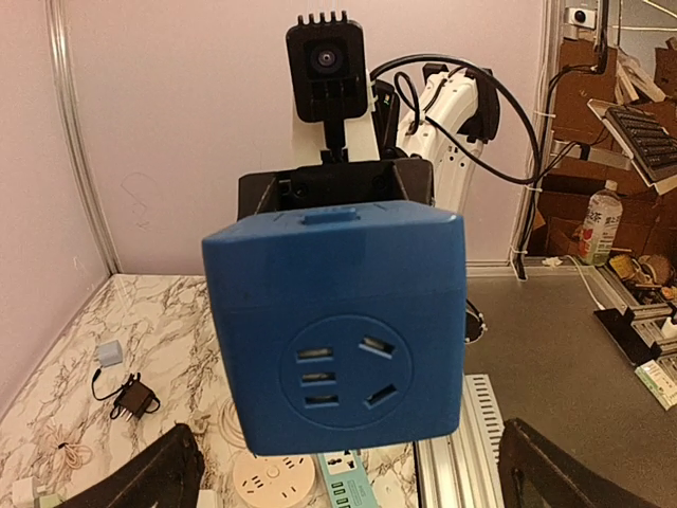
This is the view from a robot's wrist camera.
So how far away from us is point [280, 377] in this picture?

3.1 inches

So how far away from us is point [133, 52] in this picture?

22.1 inches

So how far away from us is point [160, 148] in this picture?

26.6 inches

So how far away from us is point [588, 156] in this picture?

24.2 inches

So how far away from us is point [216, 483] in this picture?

14.9 inches

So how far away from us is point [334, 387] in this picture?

3.2 inches

